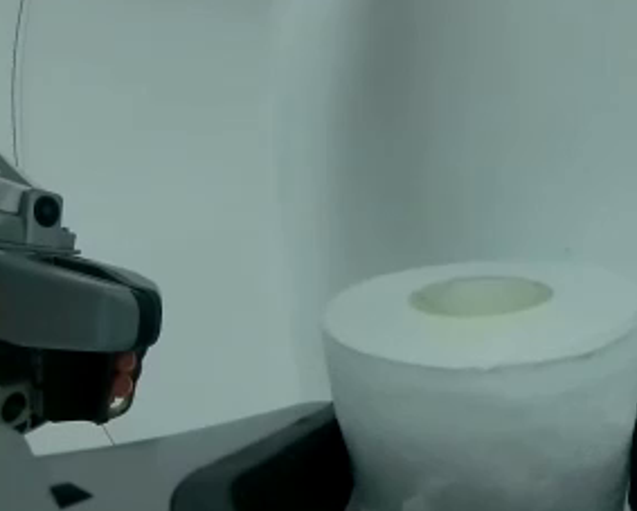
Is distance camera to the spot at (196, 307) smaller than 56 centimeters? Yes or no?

no

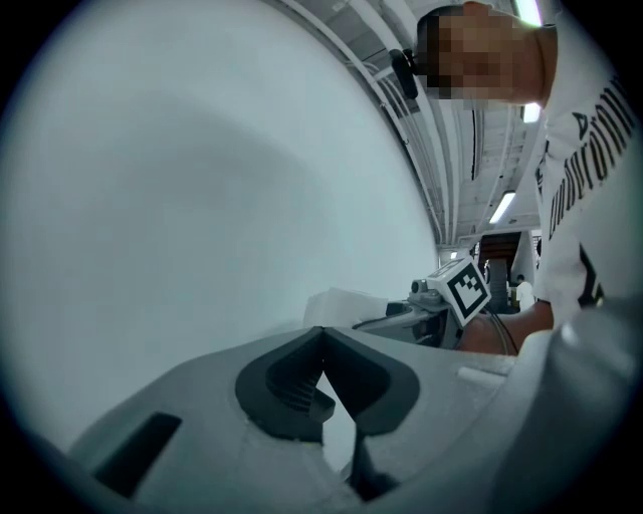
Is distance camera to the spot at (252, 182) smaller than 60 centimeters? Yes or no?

yes

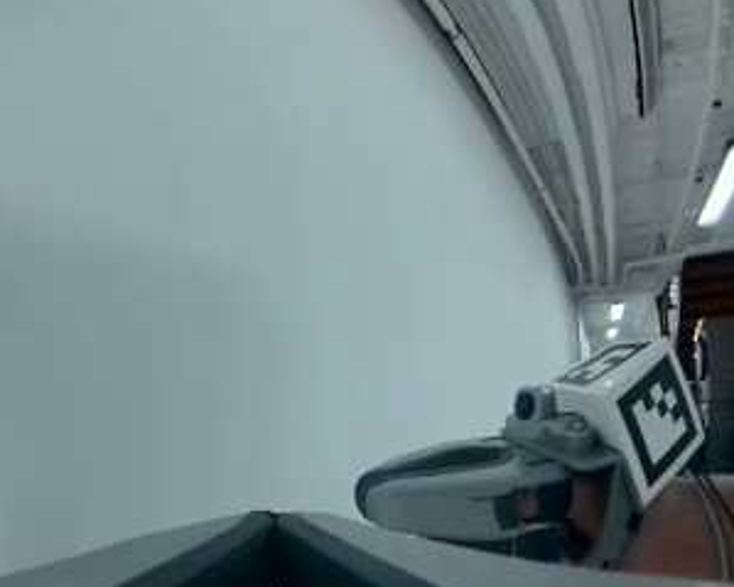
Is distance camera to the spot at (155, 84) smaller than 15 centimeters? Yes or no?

no

